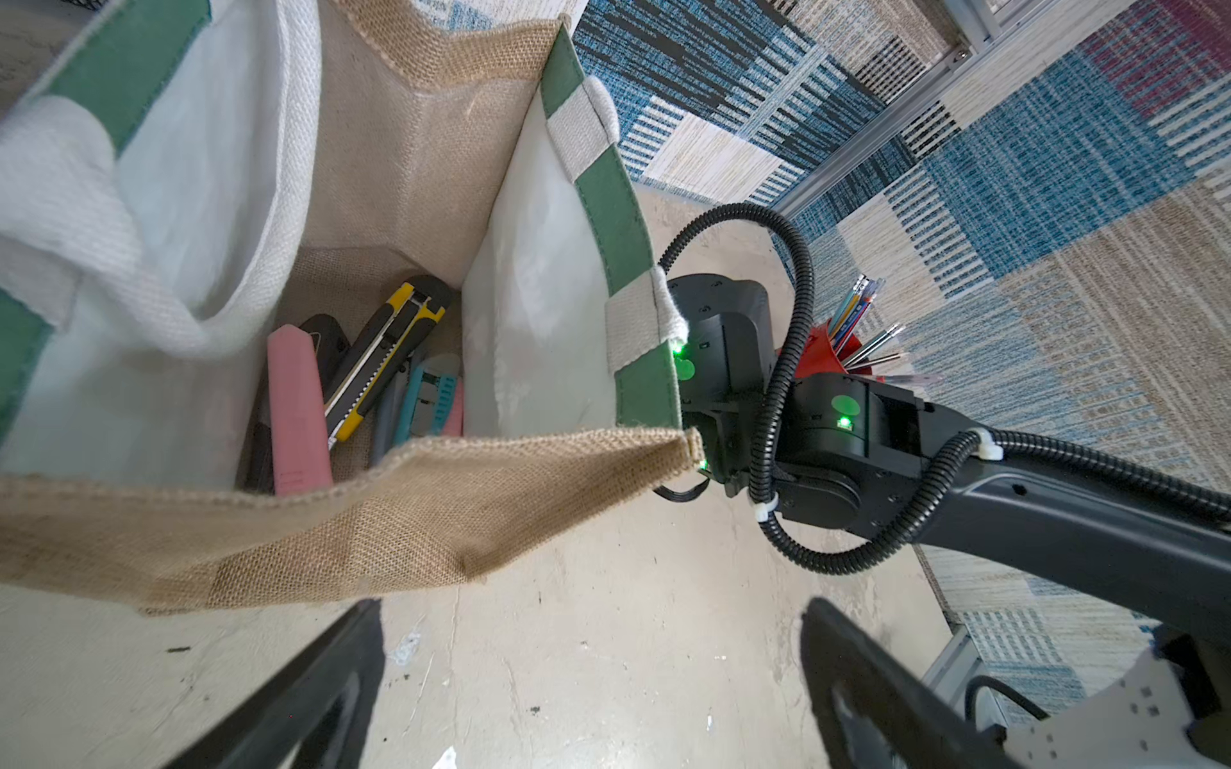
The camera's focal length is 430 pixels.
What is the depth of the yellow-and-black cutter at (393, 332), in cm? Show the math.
Real size ≈ 13.3 cm
Edge pixels: (326, 421), (436, 278)
Size in pixels = √((436 - 326)² + (421 - 278)²) = 180 px
Distance from the camera = focal length × real size / size in pixels = 430 × 13.3 / 180 = 31.8 cm
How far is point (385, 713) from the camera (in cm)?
25.8
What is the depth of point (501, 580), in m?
0.324
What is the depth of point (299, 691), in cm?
7.4
